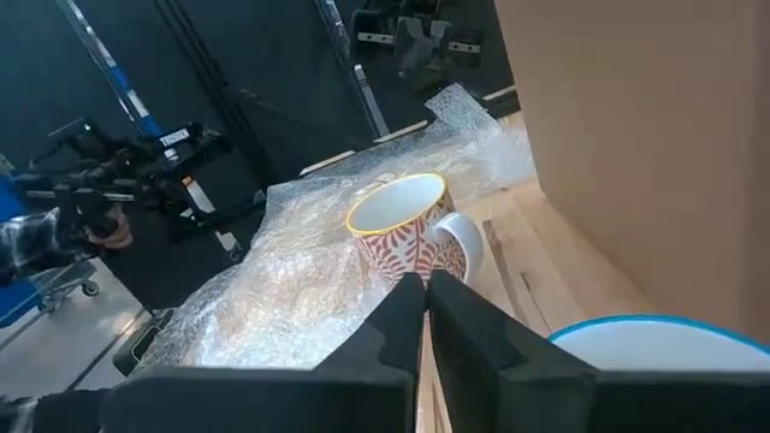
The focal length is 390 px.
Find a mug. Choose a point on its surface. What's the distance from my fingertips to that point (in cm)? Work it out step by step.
Where the fingertips would meet: at (425, 284), depth ≈ 10.9 cm
Mug: at (415, 236), depth ≈ 26.9 cm
Ahead = object depth - fingertip depth = 26.9 - 10.9 = 16.0 cm
Right of the fingertips ≈ 0.9 cm
Down from the fingertips ≈ -0.6 cm
Total distance = sqrt(ahead^2 + right^2 + down^2) = sqrt(16.0^2 + 0.9^2 + (-0.6)^2) = 16.0 cm
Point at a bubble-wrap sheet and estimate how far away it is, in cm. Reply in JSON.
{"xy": [273, 313], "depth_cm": 43.7}
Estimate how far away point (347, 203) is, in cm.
64.1
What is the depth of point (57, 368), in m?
2.775
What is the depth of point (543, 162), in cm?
37.7
